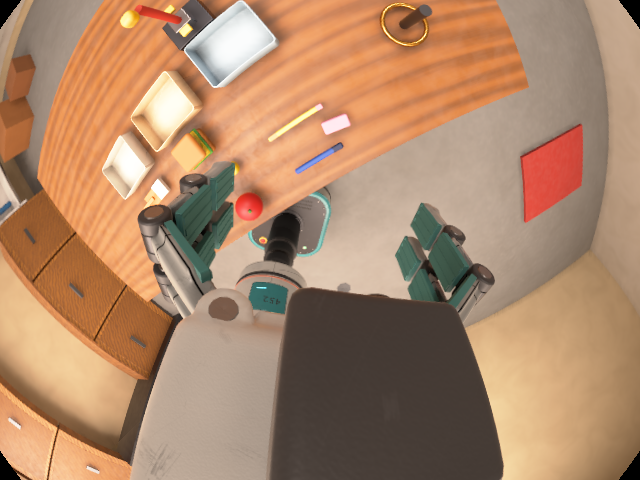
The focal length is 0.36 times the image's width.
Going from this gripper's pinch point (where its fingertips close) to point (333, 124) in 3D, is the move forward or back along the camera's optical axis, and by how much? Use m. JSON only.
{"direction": "forward", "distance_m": 0.299}

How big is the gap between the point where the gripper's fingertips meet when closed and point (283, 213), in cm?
113.0

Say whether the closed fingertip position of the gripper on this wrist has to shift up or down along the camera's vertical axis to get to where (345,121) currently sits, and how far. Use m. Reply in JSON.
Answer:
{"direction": "up", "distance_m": 0.233}

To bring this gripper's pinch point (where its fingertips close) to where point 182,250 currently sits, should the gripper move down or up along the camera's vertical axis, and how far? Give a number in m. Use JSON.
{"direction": "down", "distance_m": 0.021}

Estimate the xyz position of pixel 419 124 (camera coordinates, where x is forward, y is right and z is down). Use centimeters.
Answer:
(45.2, 22.9, -26.6)

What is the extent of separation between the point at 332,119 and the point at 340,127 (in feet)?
0.08

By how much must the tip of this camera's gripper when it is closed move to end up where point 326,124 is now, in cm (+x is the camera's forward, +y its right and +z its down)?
(29.9, 1.1, -22.7)

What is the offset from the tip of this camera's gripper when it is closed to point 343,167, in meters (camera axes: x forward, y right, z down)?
(0.377, 0.053, -0.154)

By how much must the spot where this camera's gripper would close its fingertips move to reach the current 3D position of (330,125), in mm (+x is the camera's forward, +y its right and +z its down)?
(301, 19, -225)

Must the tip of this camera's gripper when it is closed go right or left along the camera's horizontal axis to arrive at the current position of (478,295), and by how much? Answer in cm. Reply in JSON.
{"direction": "right", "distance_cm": 6.8}

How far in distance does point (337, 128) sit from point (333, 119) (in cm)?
2.2

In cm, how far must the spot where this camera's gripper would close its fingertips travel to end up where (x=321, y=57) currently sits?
42.2

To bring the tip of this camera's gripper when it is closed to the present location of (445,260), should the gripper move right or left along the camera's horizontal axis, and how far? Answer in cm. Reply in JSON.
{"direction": "right", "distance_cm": 6.2}

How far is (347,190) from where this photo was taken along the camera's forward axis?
1.40m

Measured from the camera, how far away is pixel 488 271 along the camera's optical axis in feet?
0.30

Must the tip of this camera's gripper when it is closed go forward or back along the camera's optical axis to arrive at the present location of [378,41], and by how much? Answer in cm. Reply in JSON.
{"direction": "forward", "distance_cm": 19.5}

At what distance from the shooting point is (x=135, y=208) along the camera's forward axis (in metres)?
0.59

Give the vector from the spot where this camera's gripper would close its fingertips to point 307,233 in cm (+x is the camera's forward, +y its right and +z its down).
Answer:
(120.5, -7.6, -2.0)

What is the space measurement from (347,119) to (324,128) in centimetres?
5.3

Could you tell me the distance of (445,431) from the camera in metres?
0.02
